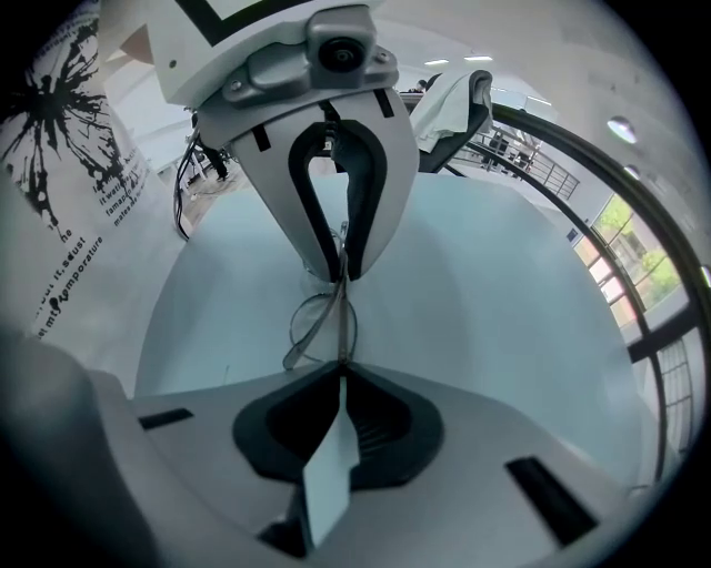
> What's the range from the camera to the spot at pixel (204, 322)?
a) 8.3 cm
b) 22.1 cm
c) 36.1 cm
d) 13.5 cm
d
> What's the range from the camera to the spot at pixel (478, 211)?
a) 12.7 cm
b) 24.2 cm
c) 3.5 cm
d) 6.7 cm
b
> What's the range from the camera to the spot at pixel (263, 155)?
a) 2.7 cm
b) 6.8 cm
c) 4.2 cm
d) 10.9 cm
b
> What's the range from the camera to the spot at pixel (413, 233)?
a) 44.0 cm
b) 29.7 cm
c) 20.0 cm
c
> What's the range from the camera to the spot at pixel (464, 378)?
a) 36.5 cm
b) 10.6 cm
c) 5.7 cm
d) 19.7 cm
b
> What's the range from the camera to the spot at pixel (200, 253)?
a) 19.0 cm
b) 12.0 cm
a
